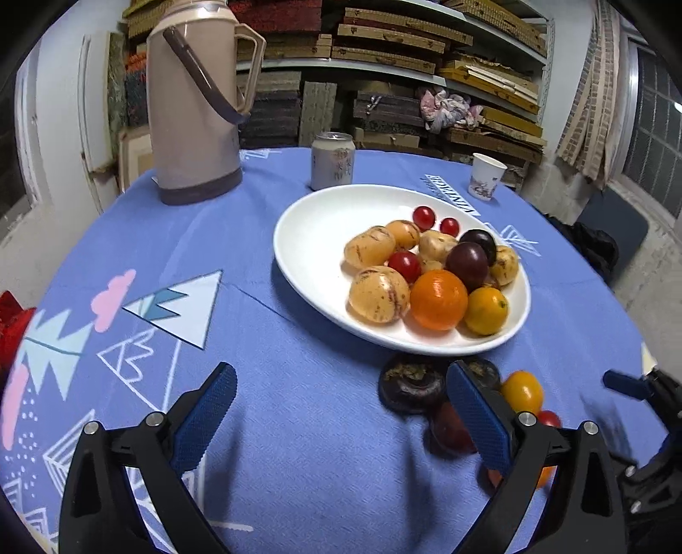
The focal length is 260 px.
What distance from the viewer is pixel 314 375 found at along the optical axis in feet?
0.56

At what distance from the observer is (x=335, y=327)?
0.667ft

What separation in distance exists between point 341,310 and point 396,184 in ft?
1.08

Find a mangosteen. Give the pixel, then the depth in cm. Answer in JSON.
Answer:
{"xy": [411, 387], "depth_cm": 14.9}

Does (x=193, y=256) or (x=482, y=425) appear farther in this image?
(x=193, y=256)

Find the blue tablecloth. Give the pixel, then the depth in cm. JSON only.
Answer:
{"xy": [178, 239], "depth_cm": 27.3}

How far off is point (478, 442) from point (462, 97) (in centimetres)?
159.0

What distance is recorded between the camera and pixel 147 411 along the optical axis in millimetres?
131

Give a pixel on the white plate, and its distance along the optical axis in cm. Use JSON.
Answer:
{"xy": [315, 222], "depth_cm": 27.8}

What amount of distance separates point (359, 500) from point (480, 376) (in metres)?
0.11

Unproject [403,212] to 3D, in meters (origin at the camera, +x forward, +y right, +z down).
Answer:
(0.328, 0.080, -0.102)

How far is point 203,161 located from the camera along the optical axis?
0.32m

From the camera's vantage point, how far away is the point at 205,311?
0.659ft

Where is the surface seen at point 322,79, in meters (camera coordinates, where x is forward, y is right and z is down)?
(0.998, -0.099, -1.059)

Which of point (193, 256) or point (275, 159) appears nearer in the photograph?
point (193, 256)

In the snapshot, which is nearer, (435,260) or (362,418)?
(362,418)

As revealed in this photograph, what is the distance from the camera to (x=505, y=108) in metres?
1.03

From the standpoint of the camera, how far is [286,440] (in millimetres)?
137

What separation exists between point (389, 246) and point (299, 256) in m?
0.08

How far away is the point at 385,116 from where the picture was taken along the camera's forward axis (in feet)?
3.67

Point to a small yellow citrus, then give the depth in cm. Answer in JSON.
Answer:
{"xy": [486, 310], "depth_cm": 17.2}
